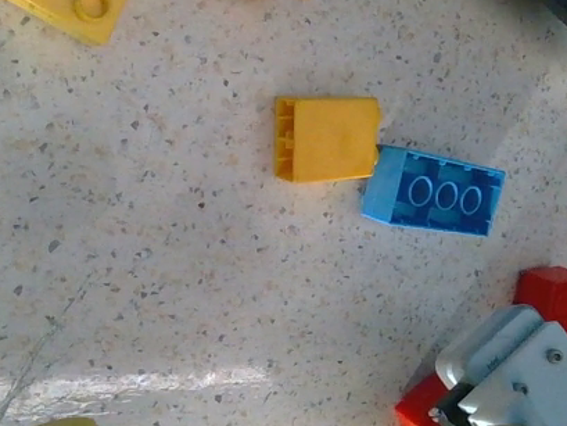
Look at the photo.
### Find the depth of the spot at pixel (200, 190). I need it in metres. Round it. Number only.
0.20

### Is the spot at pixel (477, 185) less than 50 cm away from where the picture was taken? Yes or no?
Yes.

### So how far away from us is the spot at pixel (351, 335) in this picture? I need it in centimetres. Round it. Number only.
26

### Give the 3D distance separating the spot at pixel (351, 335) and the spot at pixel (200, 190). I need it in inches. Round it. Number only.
4

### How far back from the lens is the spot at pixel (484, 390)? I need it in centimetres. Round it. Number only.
19

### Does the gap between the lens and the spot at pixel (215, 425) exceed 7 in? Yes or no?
Yes.

